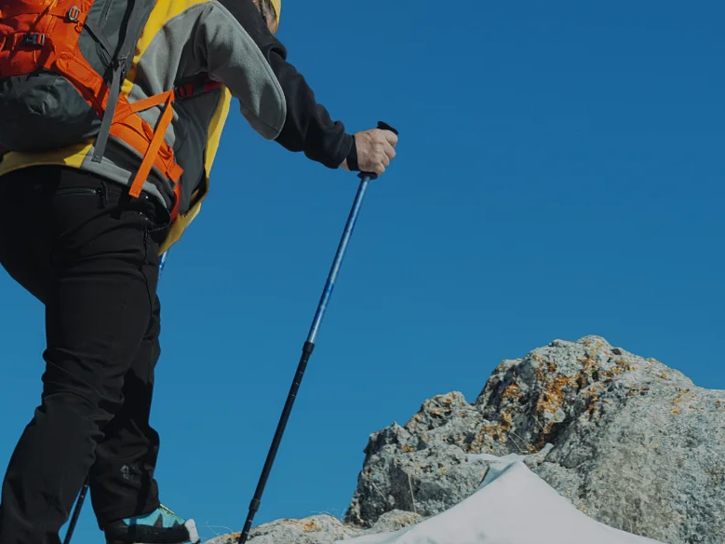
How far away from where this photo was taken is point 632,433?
24.5 ft

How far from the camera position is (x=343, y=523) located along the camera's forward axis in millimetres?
7511

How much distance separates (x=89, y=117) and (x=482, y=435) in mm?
3623

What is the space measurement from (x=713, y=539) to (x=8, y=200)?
3778mm

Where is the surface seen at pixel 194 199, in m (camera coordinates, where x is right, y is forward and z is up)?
(-0.84, 6.79, 0.36)

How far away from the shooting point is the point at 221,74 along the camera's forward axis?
251 inches

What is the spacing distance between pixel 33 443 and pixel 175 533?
1754 mm

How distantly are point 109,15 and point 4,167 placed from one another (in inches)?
33.3

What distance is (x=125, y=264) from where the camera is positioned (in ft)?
19.9

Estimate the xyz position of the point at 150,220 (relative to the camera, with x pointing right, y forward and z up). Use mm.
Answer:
(-975, 6264, 238)

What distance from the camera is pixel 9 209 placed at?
6.09 metres

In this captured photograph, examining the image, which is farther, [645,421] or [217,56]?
[645,421]

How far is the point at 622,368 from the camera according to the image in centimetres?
830

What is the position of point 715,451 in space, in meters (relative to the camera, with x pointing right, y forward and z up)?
(1.84, 7.22, -0.93)

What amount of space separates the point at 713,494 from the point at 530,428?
4.82 feet

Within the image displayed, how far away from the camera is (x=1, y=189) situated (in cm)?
615

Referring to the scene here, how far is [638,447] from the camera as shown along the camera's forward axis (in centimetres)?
738

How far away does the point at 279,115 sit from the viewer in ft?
21.0

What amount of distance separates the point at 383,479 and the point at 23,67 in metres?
3.61

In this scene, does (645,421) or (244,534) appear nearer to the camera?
(244,534)

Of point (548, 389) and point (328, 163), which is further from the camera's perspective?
point (548, 389)
